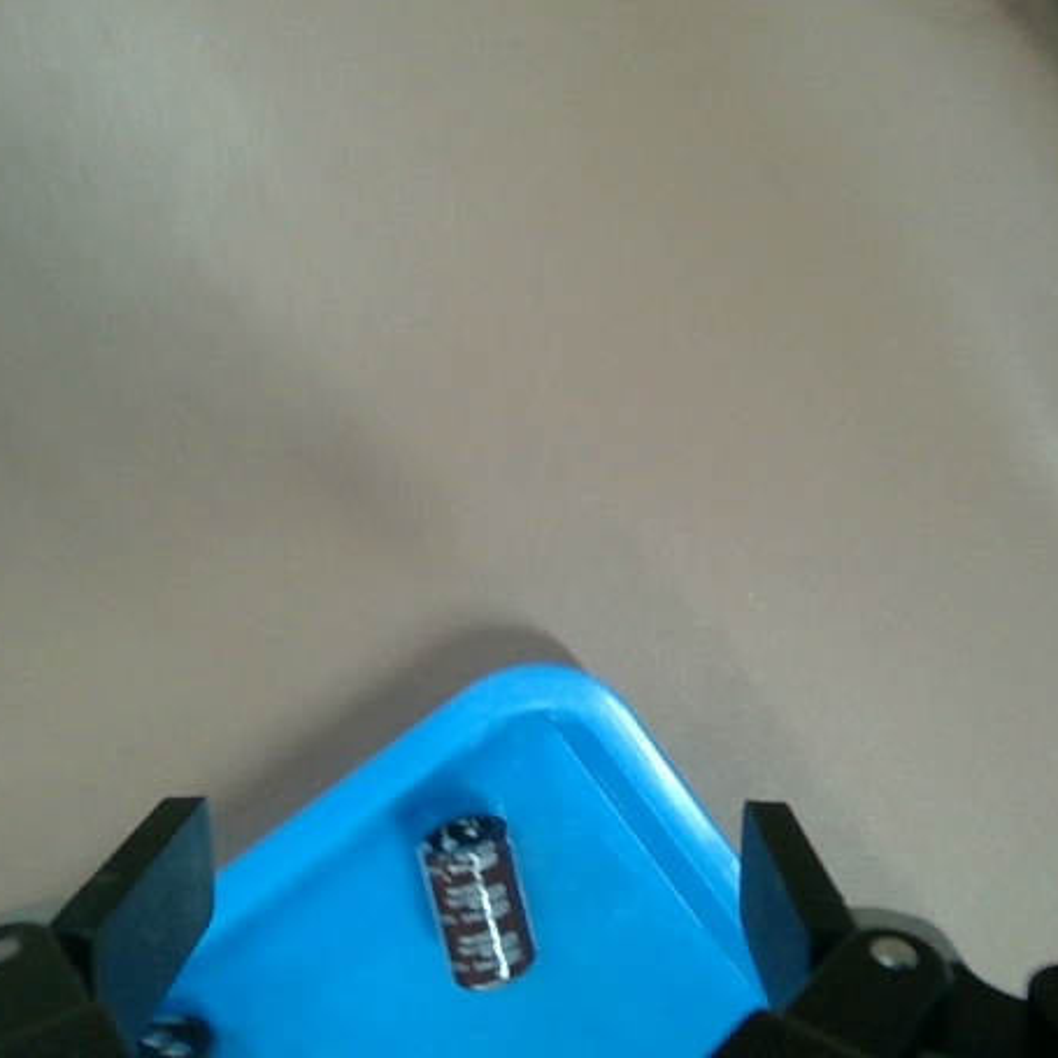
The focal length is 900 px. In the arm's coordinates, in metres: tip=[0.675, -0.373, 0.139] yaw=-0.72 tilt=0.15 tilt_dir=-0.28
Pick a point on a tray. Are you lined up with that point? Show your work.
Tray: pixel (305, 910)
Spot straight below the gripper: (450, 710)
Error right in the picture: about -0.049 m
Error up in the picture: about -0.072 m
Picture right, in the arm's axes = (cos(yaw), sin(yaw)) = (cos(-0.72), sin(-0.72)) = (0.752, -0.659)
Picture up, in the arm's axes = (-sin(yaw), cos(yaw)) = (0.659, 0.752)
Move = error right * picture right + error up * picture up = -0.049 * (0.752, -0.659) + (-0.072) * (0.659, 0.752) = (-0.084, -0.022) m
Target = tip + move = (0.675, -0.373) + (-0.084, -0.022) = (0.591, -0.395) m
Length of the move = sqrt((-0.084)^2 + (-0.022)^2) = 0.087 m
Lined up (within 0.02 m)? 0.087 >= 0.02, so no
